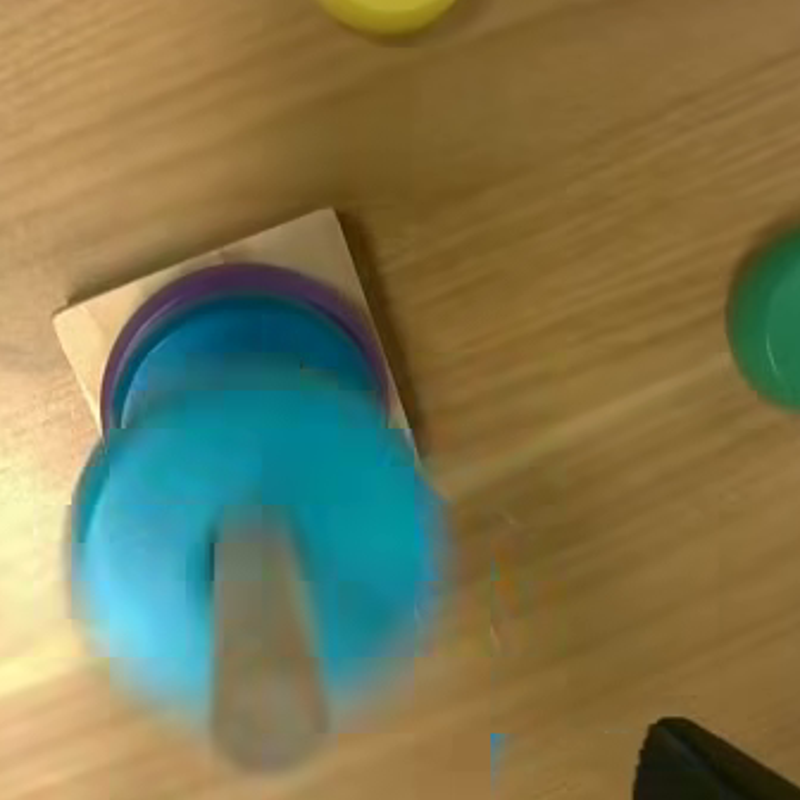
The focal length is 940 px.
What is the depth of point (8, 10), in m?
0.252
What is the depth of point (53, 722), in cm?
31.3
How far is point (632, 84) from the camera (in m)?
0.265
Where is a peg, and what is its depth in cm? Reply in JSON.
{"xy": [270, 670], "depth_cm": 10.8}
